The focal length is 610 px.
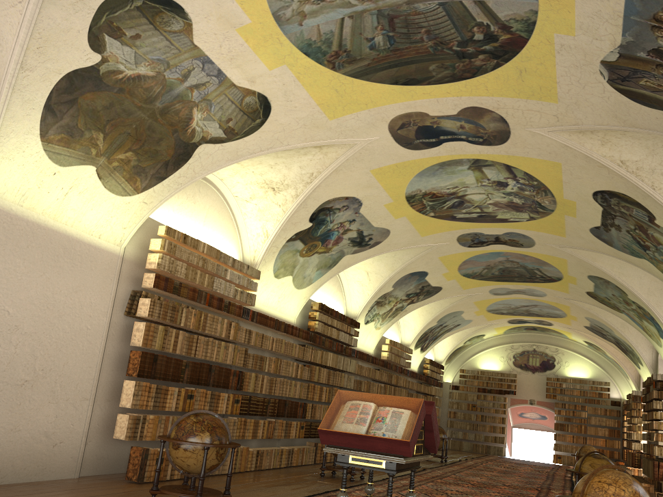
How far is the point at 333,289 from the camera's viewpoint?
70.8ft

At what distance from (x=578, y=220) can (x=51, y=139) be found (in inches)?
487

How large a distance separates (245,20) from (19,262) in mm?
5093

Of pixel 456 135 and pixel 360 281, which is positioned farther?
pixel 360 281

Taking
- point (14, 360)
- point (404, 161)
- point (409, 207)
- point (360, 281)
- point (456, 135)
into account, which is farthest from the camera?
point (360, 281)

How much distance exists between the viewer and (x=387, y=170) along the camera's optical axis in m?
14.4

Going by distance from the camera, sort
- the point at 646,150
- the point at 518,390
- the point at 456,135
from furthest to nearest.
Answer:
the point at 518,390 > the point at 456,135 > the point at 646,150

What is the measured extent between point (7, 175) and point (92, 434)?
4863 millimetres

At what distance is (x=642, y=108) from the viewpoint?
9.31 metres

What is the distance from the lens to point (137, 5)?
845 cm

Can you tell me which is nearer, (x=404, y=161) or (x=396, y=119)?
(x=396, y=119)

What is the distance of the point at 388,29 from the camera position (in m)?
9.50

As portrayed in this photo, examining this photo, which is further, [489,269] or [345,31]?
[489,269]

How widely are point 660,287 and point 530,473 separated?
32.4 feet

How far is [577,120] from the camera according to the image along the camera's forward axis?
10.7m

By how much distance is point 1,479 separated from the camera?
29.9 feet

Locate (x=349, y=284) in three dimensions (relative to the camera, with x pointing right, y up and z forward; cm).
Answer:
(66, -134, 2234)

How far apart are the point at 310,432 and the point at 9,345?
1084cm

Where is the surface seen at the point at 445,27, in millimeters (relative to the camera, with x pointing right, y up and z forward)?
(1718, 3340, 9268)

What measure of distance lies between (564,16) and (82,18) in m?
6.49

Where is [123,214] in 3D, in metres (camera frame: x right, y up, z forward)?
(-3.85, 0.63, 11.26)

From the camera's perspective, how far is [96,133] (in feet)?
32.4

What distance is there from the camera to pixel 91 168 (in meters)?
10.2
